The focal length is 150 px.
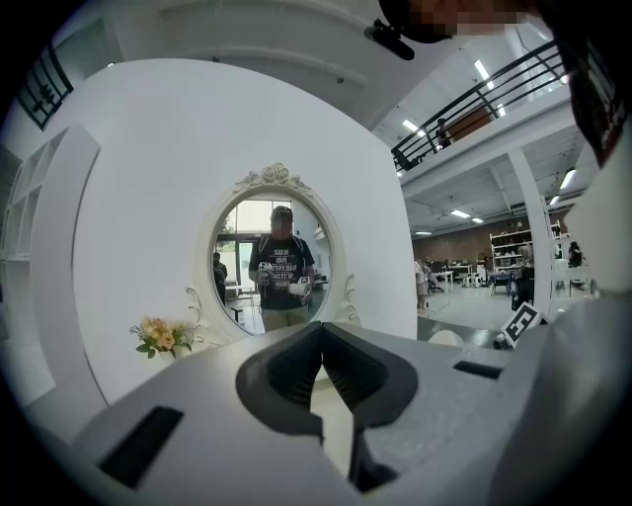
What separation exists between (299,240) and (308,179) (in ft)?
0.863

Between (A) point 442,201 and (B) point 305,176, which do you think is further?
(A) point 442,201

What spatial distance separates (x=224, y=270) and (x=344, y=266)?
0.447 metres

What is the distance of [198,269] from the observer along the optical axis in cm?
40.1

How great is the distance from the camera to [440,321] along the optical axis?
2.239 m

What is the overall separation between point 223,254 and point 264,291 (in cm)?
19.3

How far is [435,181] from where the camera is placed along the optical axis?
2167 millimetres

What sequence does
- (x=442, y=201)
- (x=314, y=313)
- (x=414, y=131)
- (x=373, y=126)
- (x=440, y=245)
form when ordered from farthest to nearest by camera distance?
(x=440, y=245) → (x=373, y=126) → (x=442, y=201) → (x=414, y=131) → (x=314, y=313)

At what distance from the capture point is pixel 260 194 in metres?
0.521

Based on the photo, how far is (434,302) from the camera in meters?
3.455

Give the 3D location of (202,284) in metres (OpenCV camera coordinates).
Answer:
(-0.367, 0.105, 0.401)

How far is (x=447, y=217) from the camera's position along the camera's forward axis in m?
4.069

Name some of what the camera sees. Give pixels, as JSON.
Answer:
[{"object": "oval mirror", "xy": [275, 258]}]

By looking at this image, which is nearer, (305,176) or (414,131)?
(305,176)

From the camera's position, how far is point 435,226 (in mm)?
5021

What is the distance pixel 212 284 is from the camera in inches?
16.59

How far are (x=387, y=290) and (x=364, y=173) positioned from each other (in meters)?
0.628

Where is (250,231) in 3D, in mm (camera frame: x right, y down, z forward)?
(-246, -71, 512)
